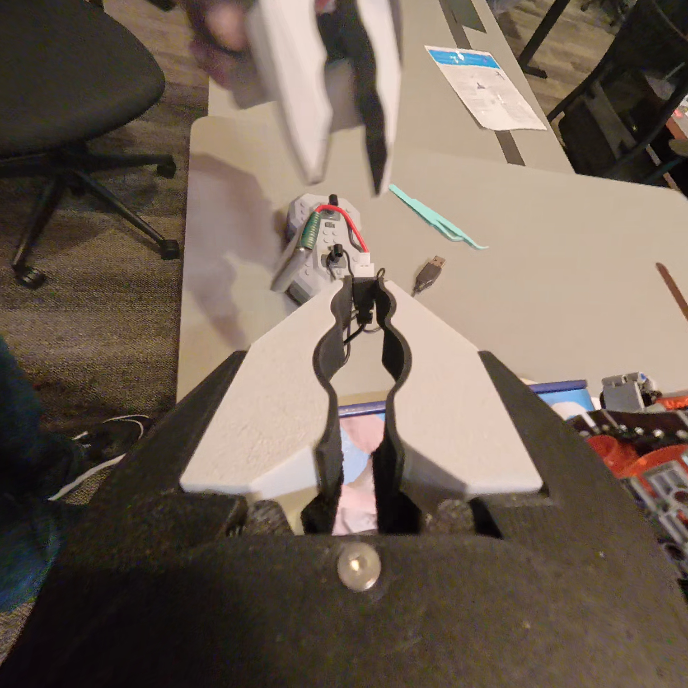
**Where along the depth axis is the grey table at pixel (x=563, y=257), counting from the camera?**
roughly 16.6 inches

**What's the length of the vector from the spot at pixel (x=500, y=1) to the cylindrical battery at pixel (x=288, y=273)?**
roughly 127.2 inches

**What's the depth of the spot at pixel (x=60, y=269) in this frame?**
roughly 48.2 inches

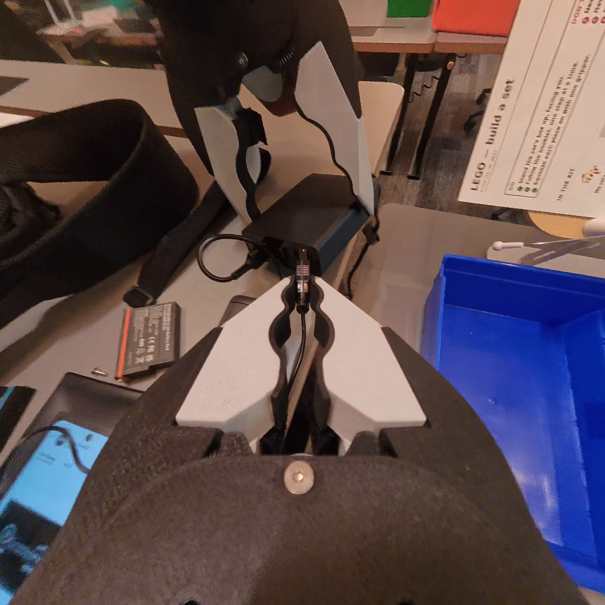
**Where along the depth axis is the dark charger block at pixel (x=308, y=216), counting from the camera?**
roughly 7.3 inches

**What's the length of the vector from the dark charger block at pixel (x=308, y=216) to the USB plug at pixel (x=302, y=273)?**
roughly 2.6 inches

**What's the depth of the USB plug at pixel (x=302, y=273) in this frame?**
roughly 5.5 inches

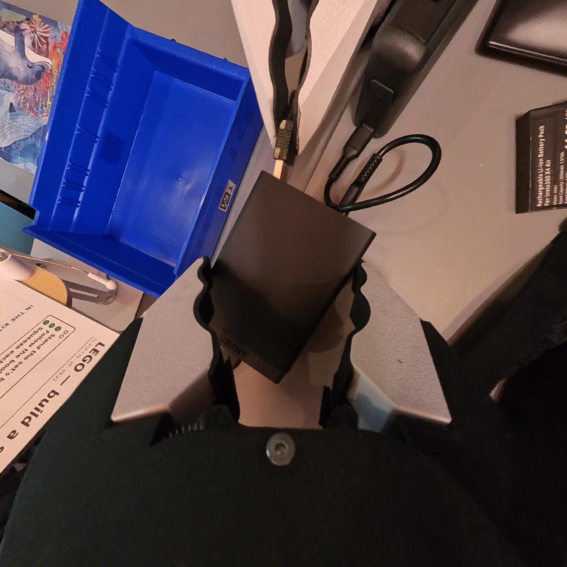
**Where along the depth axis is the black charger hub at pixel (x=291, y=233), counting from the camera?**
roughly 4.9 inches

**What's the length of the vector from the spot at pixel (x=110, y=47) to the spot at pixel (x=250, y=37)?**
roughly 13.1 inches

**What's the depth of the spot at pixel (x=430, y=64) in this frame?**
roughly 3.5 inches

